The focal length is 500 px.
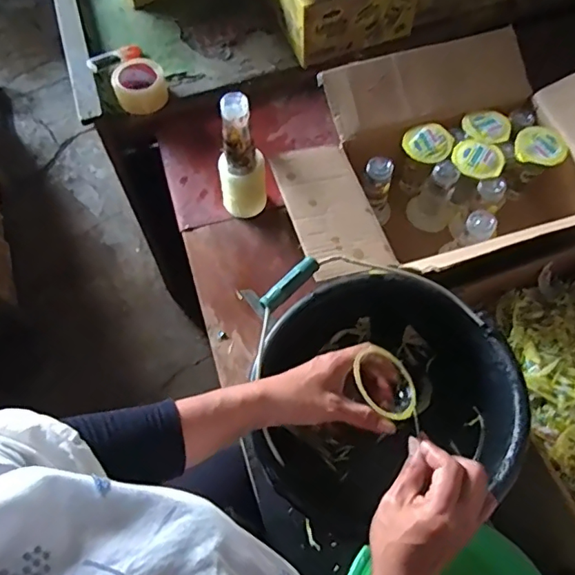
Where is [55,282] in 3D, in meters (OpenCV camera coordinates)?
(-0.768, -0.018, 1.642)

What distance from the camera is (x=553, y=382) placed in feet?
2.038

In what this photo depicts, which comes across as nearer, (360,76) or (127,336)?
(360,76)

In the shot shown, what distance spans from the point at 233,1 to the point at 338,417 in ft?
3.720

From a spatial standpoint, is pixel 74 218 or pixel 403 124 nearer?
pixel 403 124

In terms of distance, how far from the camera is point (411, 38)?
1.032 meters

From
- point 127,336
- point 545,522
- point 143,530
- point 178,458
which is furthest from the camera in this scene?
point 127,336

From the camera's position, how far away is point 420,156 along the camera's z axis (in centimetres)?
78.9

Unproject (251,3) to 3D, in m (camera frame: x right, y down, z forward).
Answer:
(-0.088, -0.705, 1.229)

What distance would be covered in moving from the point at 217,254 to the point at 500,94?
0.534 metres

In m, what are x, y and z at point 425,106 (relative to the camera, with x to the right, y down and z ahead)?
(0.223, -0.294, 0.817)

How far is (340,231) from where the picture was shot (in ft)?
2.326

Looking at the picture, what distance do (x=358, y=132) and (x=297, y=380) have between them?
47.8 cm

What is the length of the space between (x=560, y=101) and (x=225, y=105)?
1.744 feet

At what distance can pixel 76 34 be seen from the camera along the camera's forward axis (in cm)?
96.7

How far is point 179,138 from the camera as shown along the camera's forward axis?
100.0 centimetres

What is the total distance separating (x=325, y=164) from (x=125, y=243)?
1.085 meters

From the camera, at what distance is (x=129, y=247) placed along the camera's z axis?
1657 millimetres

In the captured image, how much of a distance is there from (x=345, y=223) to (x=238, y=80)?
1.521 ft

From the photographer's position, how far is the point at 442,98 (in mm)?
824

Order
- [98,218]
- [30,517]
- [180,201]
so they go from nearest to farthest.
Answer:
[30,517] → [180,201] → [98,218]

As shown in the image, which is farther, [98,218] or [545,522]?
[98,218]

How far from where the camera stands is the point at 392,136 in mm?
800
